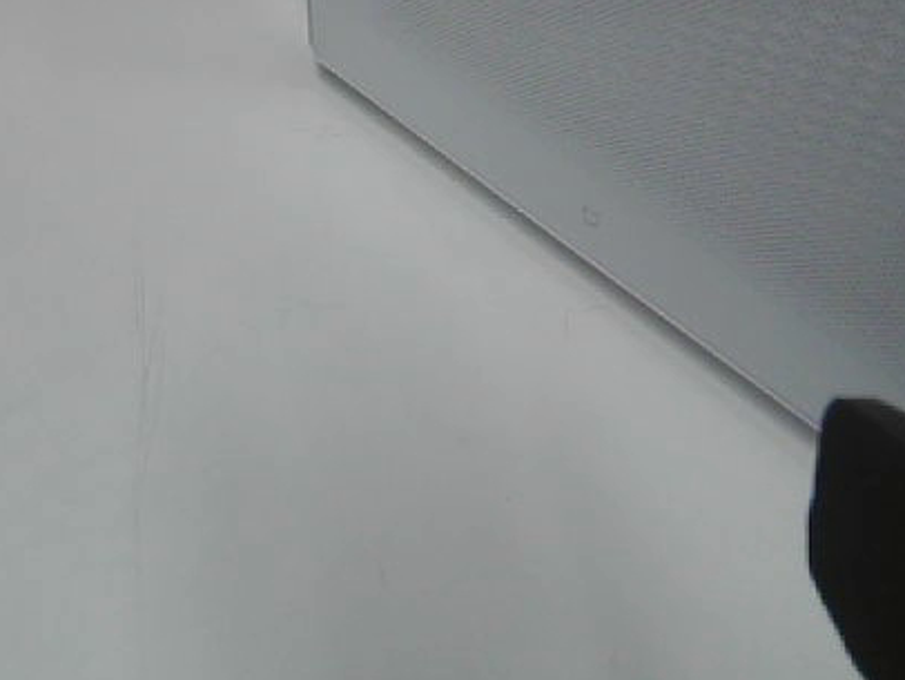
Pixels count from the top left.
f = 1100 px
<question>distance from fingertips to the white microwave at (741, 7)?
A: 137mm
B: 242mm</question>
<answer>B: 242mm</answer>
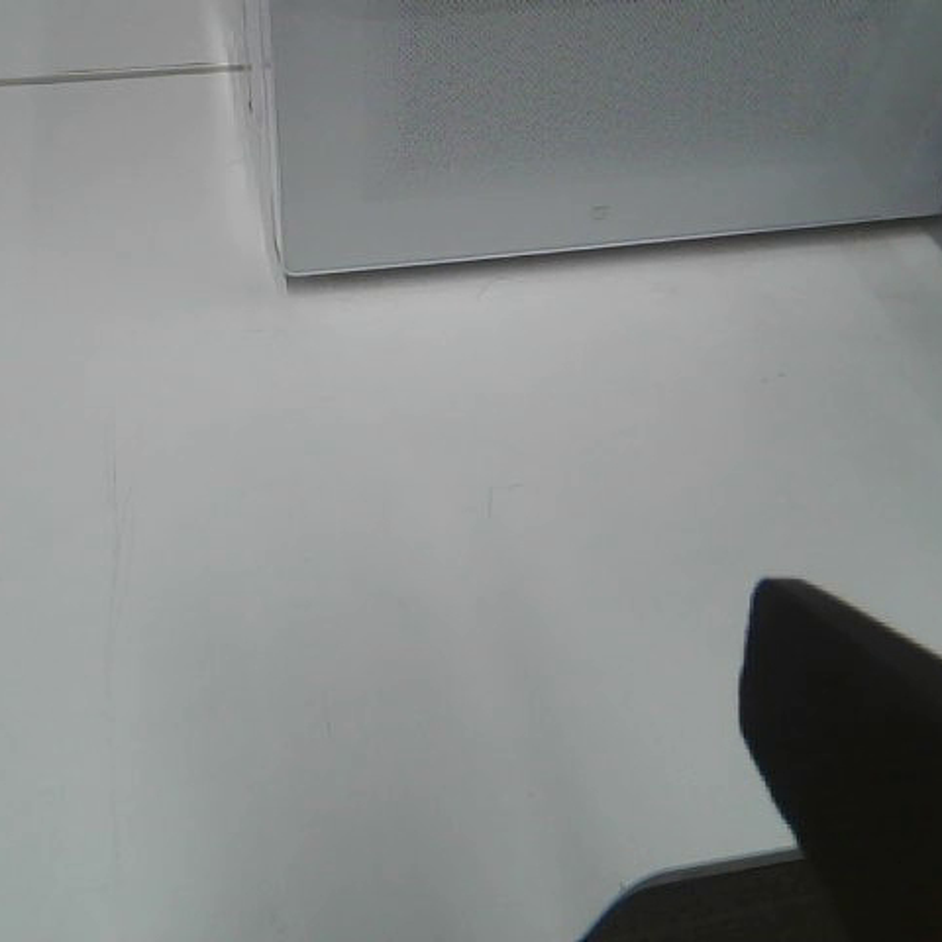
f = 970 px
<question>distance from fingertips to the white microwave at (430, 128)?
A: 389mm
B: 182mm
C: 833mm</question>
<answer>A: 389mm</answer>
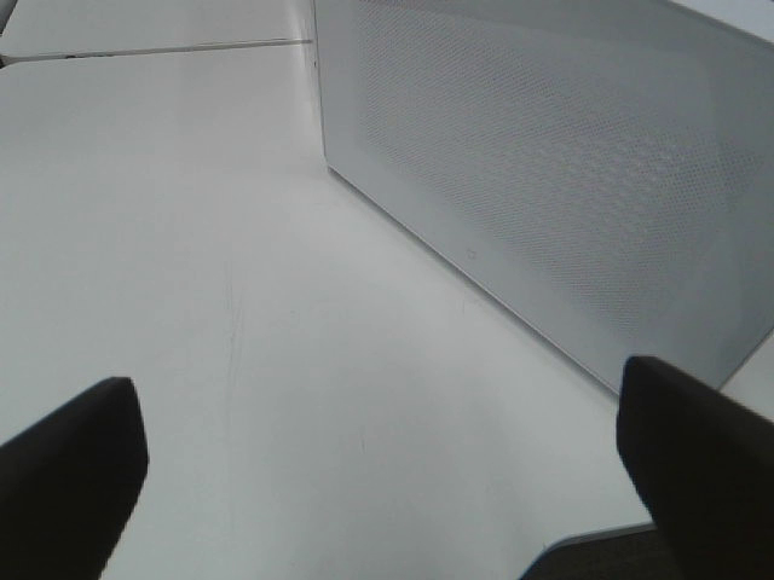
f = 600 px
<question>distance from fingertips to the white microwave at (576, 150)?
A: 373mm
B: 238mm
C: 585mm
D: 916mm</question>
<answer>B: 238mm</answer>
